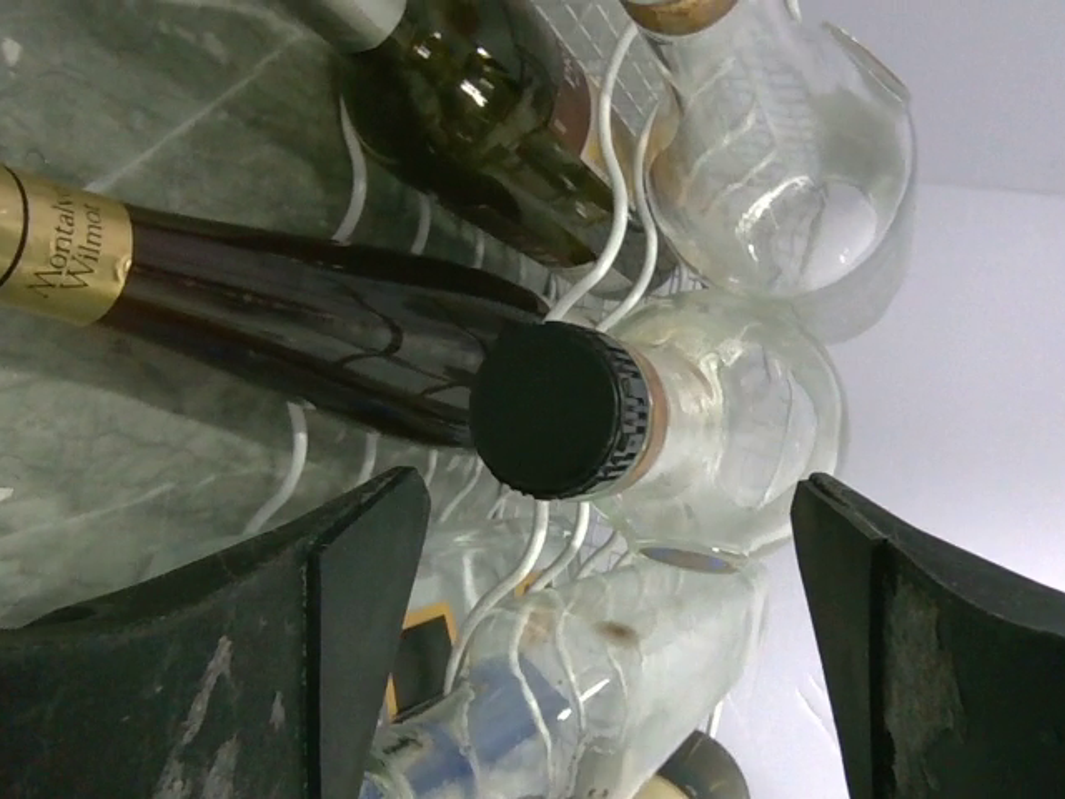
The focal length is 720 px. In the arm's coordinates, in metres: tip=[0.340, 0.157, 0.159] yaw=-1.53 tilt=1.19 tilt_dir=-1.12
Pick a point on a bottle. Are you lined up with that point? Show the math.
Bottle: at (360, 328)
Spot straight below the gripper: (122, 359)
Error right in the picture ~ 0.036 m
Error up in the picture ~ 0.005 m
Picture right, in the arm's axes = (cos(yaw), sin(yaw)) = (cos(-1.53), sin(-1.53)) = (0.041, -0.999)
Picture up, in the arm's axes = (-sin(yaw), cos(yaw)) = (0.999, 0.041)
Move = error right * picture right + error up * picture up = 0.036 * (0.041, -0.999) + 0.005 * (0.999, 0.041) = (0.006, -0.036) m
Goal = tip + move = (0.340, 0.157) + (0.006, -0.036) = (0.346, 0.121) m
Distance to move = sqrt(0.006**2 + (-0.036)**2) = 0.036 m
Lined up (within 0.02 m)? 0.036 >= 0.02, so no
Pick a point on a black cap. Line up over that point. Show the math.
Black cap: at (561, 400)
Spot straight below the gripper: (122, 359)
Error right in the picture ~ -0.027 m (measured in the arm's xy plane; from this camera angle, the point appears right of the landing spot)
Error up in the picture ~ 0.035 m (measured in the arm's xy plane; from this camera angle, the point appears below the landing spot)
Picture right, in the arm's axes = (cos(yaw), sin(yaw)) = (cos(-1.53), sin(-1.53)) = (0.041, -0.999)
Picture up, in the arm's axes = (-sin(yaw), cos(yaw)) = (0.999, 0.041)
Move = error right * picture right + error up * picture up = -0.027 * (0.041, -0.999) + 0.035 * (0.999, 0.041) = (0.034, 0.028) m
Goal = tip + move = (0.340, 0.157) + (0.034, 0.028) = (0.374, 0.185) m
Distance to move = sqrt(0.034**2 + 0.028**2) = 0.044 m
Lined up to begin with (within 0.02 m)? 0.044 >= 0.02, so no
